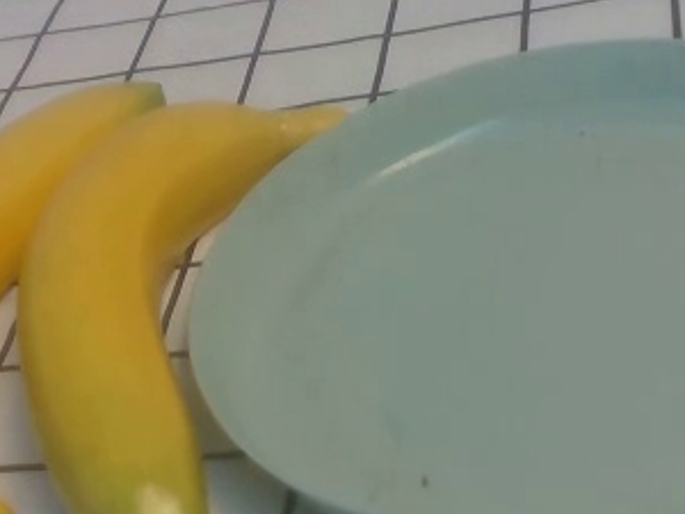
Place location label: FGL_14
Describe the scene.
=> Yellow bananas with greenish ends lie on a white surface with a grid of dark lines. A large, pale blue-green plate or shallow dish fills the right side of the view. It has a few small dark marks on it and nothing else on the part that shows.
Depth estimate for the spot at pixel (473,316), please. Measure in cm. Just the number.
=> 33.7
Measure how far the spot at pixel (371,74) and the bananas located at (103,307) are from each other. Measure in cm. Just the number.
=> 16.5
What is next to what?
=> The bananas are next to the pale blue-green dish, on its left.
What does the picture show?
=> It shows yellow bananas beside a pale blue-green plate or shallow dish on a white surface with dark grid lines.
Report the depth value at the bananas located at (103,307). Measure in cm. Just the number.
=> 32.5
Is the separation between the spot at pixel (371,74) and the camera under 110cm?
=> yes
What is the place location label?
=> The place location label is FGL_14.
